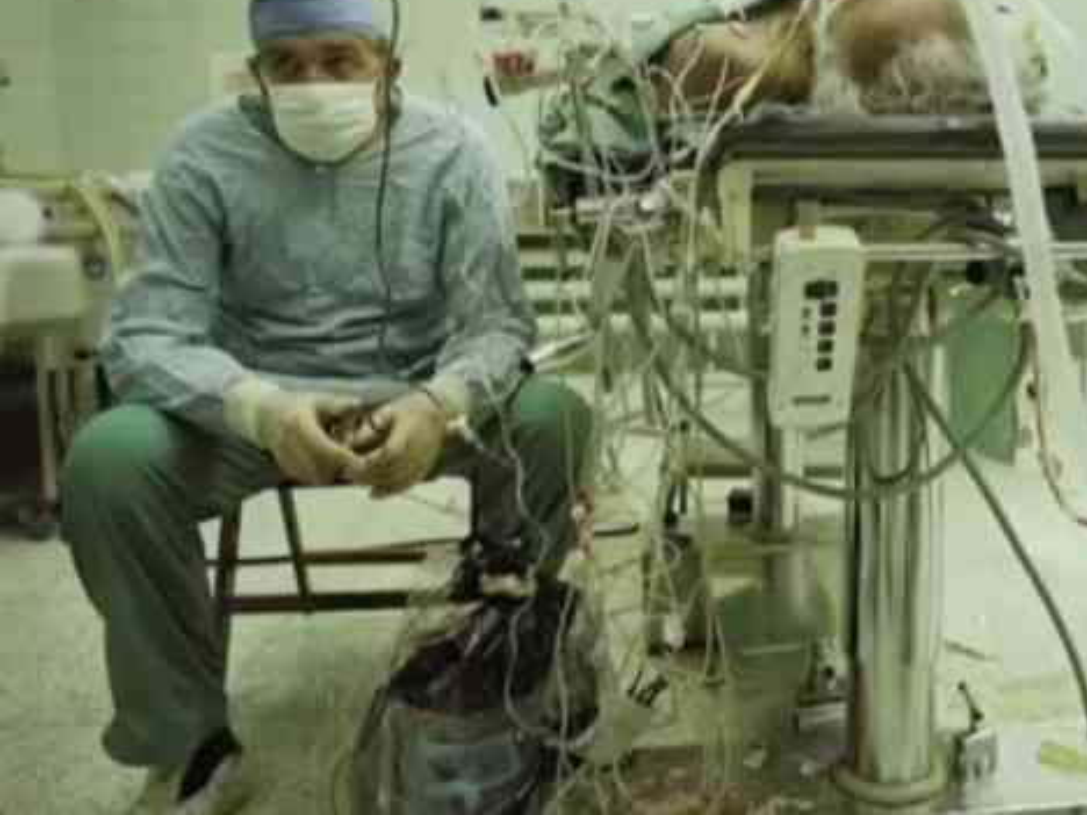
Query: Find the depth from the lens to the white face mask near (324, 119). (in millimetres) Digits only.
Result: 2126
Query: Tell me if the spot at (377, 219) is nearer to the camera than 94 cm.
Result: No.
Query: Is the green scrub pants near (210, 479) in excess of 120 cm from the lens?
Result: Yes.
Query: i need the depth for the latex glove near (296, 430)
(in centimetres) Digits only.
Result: 186.2
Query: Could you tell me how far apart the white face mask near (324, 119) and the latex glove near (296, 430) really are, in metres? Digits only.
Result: 0.500
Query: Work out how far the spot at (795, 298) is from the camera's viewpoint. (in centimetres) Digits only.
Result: 148.1
